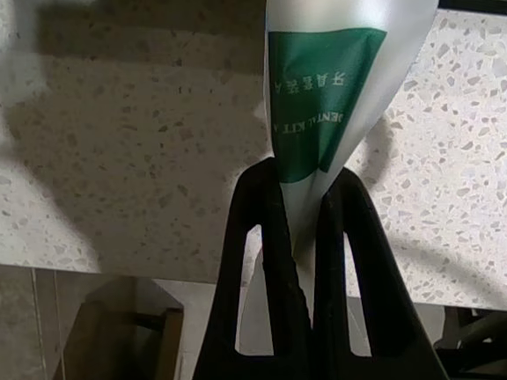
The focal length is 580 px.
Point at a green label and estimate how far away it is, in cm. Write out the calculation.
Position in the image: (322, 61)
Endpoints: (326, 32), (330, 162)
Span in pixels = sqrt((330 - 326)^2 + (162 - 32)^2) = 130 px
True span: about 2.7 cm
Depth = focal length * true span / span in pixels = 580 * 2.7 / 130 = 12.0 cm
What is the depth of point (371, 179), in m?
0.231
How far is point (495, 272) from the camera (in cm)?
25.6
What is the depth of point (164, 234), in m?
0.248
